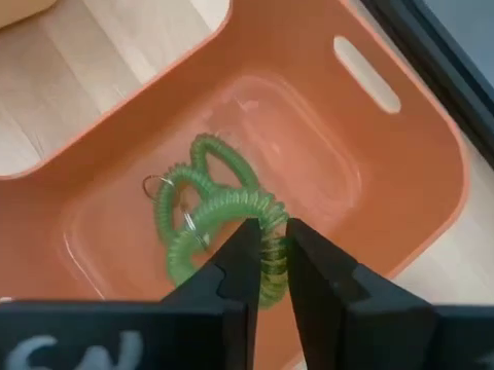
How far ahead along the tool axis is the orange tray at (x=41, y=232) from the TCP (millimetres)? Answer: 75 millimetres.
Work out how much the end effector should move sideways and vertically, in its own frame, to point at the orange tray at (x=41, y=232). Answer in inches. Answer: You'd move 5.0 inches left and 1.5 inches down.
